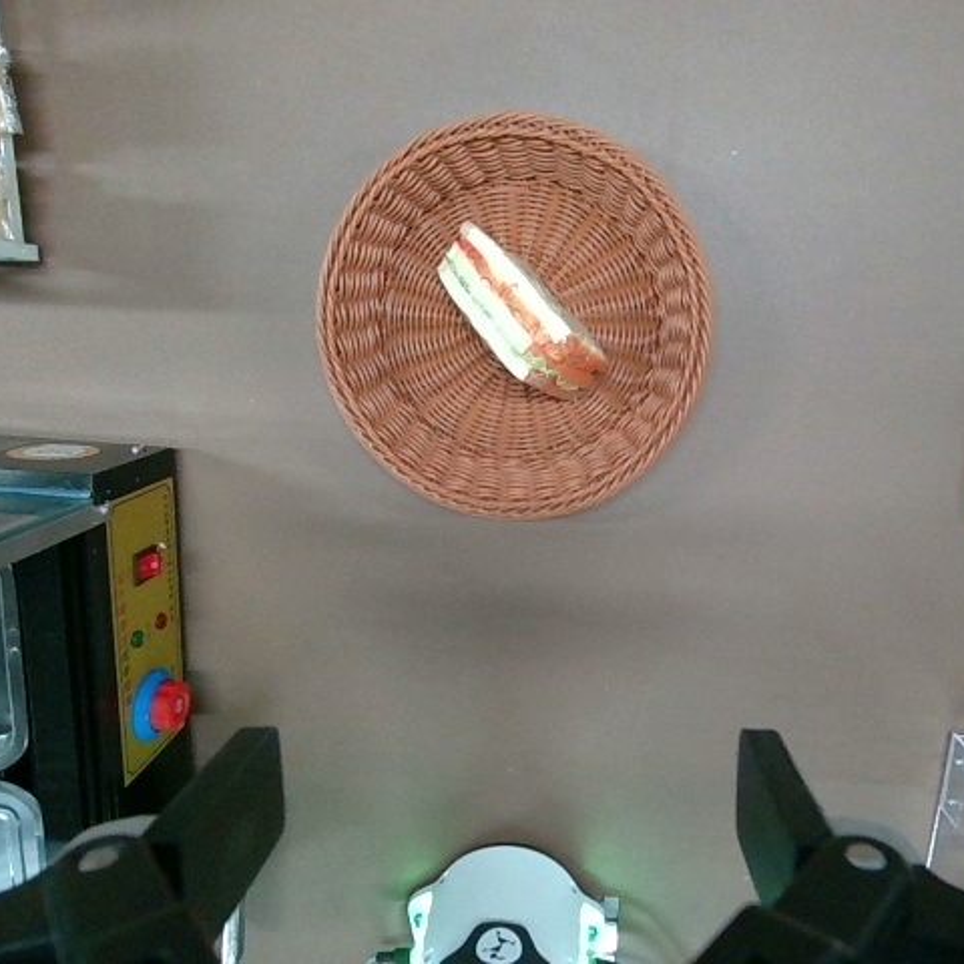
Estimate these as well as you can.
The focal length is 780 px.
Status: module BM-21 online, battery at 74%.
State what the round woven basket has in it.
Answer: A sandwich is in the round woven basket.
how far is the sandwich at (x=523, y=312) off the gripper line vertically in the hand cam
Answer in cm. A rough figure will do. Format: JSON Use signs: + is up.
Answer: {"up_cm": 11}
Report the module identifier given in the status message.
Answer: The module identifier is BM-21.
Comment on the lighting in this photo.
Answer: Fairly even, with soft shadows
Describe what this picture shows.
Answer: A top-down view shows food in a round wicker basket on a plain grey-brown surface, with a black and yellow control box at the left and dark gripper jaws at the bottom corners.
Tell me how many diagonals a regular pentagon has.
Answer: A regular pentagon has five diagonals.
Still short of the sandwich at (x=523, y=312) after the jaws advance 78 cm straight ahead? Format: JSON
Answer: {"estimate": false}
